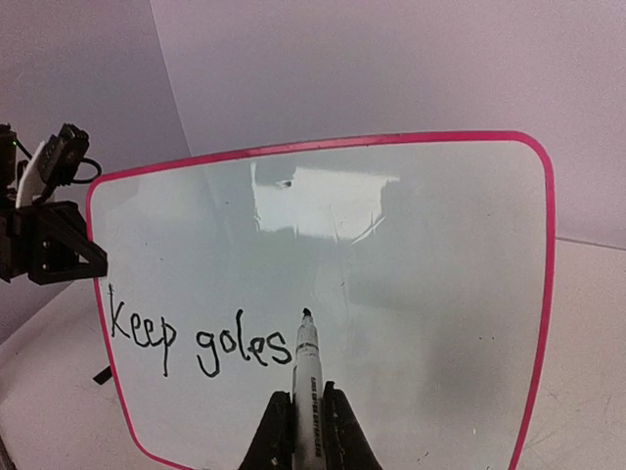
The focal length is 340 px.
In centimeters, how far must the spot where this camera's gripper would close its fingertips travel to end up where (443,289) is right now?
11.9

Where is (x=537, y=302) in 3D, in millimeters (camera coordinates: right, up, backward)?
(138, -39, -166)

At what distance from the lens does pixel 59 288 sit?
23.94 inches

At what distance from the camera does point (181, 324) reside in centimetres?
23.4

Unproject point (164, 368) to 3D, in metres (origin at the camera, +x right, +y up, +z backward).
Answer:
(-0.114, -0.107, -0.244)

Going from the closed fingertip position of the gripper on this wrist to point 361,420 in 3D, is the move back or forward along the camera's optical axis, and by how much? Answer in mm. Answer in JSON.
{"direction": "back", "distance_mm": 19}

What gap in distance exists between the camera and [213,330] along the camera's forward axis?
0.226 meters

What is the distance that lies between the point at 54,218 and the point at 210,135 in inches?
25.14

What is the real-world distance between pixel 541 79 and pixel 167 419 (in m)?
0.639

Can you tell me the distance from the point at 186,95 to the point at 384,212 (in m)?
0.786

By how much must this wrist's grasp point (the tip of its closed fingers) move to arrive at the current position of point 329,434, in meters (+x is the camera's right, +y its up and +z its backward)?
(0.004, 0.001, 0.018)

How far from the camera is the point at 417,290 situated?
0.611ft

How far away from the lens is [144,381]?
253 mm

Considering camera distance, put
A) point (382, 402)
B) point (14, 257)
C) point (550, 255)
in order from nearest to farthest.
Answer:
point (550, 255) → point (382, 402) → point (14, 257)

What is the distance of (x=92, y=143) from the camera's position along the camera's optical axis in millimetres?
655

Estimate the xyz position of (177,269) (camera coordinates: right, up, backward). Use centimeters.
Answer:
(-9.1, -2.4, -22.9)

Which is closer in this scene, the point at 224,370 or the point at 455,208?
the point at 455,208

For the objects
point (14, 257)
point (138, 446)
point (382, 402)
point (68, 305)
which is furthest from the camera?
point (68, 305)

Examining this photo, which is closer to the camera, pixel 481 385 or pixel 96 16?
pixel 481 385

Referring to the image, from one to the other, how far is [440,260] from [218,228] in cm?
13.9

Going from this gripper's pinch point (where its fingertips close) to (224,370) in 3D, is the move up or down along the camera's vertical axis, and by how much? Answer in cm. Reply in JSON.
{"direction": "down", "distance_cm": 4.6}

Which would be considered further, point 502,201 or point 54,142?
point 54,142

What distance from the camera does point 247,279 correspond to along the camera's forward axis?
21.4 centimetres

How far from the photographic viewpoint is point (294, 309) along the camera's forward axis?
0.208 metres

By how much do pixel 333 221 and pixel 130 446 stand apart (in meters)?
0.348

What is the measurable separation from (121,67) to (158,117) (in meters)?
0.173

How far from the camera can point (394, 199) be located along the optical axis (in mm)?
185
